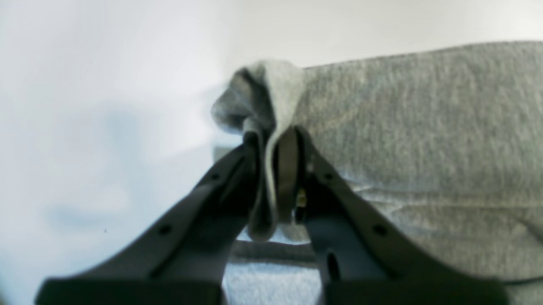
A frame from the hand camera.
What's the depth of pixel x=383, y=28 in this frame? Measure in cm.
approximately 9.9cm
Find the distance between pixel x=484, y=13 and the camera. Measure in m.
approximately 0.089m
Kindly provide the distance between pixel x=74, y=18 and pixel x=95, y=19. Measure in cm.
approximately 1.8cm
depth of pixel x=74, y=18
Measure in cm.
approximately 14.1cm
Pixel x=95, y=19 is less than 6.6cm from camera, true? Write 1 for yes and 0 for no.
0
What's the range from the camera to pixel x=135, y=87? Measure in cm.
approximately 14.2cm
